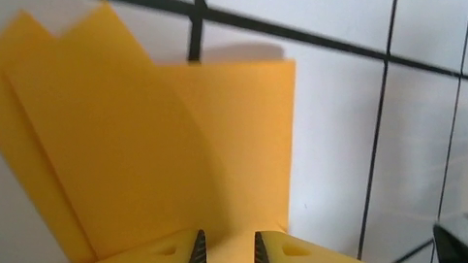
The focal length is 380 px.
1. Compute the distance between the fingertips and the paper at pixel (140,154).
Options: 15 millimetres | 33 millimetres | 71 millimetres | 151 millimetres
33 millimetres
